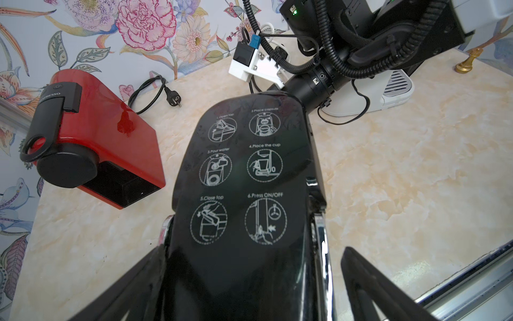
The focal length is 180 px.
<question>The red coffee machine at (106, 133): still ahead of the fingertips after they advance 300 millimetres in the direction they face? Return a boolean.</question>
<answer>false</answer>
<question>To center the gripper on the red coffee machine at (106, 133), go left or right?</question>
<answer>Hmm, left.</answer>
